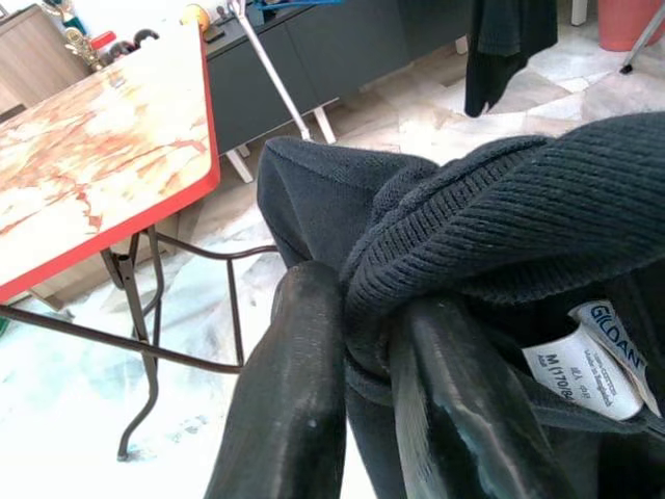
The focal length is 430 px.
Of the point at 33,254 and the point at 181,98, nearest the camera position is the point at 33,254.
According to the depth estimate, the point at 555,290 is 70 mm from the camera.
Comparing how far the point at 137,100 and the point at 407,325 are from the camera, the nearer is the point at 407,325.
